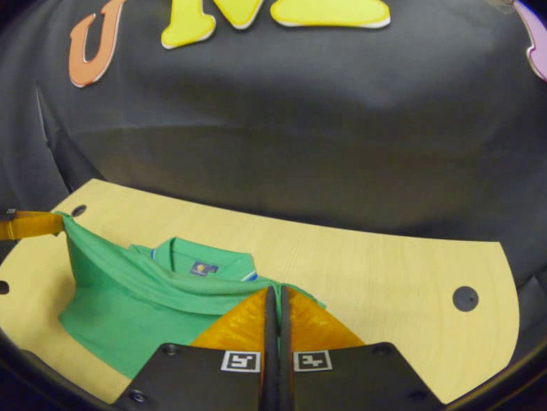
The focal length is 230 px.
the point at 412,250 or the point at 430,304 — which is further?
the point at 412,250

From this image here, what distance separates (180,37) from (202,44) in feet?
0.16

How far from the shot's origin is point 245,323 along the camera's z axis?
97mm

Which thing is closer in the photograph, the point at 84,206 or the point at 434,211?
the point at 434,211

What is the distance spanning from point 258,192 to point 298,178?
0.08 meters

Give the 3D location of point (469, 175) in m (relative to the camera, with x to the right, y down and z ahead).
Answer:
(0.290, -0.043, 0.237)

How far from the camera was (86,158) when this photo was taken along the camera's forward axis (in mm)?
498

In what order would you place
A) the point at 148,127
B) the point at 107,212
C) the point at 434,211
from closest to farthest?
the point at 434,211, the point at 148,127, the point at 107,212

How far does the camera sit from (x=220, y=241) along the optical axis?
0.37m

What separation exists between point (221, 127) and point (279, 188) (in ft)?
0.48

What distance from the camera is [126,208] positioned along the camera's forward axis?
0.45 meters

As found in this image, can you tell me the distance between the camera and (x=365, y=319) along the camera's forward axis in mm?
235

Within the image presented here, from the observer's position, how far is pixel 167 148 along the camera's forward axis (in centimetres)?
38.1

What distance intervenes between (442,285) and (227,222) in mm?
390

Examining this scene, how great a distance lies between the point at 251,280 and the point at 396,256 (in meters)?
0.23

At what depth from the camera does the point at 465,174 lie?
0.24 m

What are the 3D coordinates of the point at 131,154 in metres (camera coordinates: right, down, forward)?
(-0.323, -0.124, 0.425)

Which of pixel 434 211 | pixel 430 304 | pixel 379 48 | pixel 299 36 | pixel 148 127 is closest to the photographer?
pixel 379 48

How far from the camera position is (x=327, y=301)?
0.27m

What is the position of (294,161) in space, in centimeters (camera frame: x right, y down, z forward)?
(3.1, -7.3, 32.3)

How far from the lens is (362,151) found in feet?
0.91

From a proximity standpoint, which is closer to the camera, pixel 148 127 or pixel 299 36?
pixel 299 36
